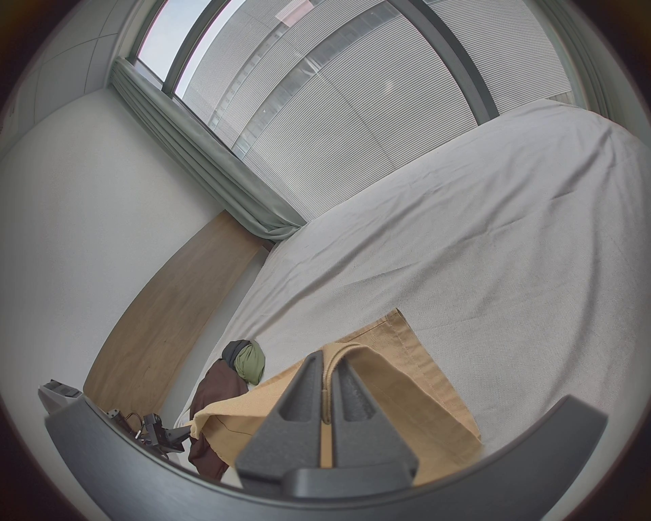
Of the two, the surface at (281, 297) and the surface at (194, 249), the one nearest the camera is the surface at (281, 297).
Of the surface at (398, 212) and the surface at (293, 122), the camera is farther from the surface at (293, 122).
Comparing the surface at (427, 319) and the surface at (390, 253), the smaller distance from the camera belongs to the surface at (427, 319).
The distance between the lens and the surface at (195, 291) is 84 centimeters.
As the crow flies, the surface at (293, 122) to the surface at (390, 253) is 97 centimeters.
